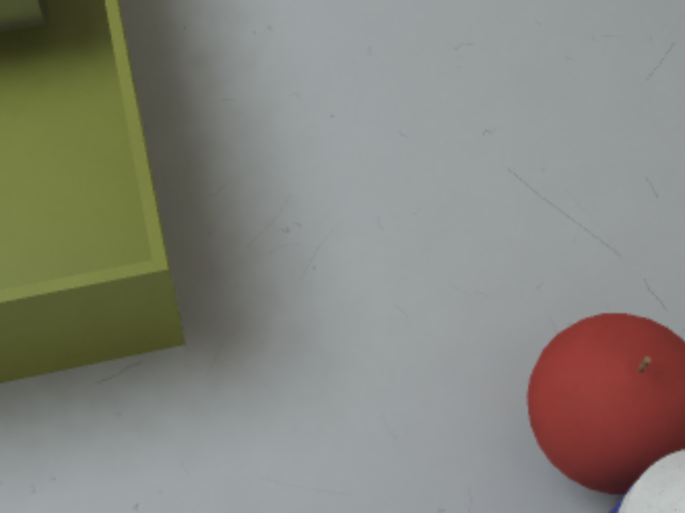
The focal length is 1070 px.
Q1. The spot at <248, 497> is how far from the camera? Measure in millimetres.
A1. 476 mm

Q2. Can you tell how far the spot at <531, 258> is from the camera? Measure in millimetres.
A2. 540 mm

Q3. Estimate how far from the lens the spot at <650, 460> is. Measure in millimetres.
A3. 431 mm

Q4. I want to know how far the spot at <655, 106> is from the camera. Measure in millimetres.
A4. 590 mm

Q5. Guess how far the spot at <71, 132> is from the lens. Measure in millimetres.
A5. 566 mm

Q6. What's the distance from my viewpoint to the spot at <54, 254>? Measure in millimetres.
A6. 530 mm

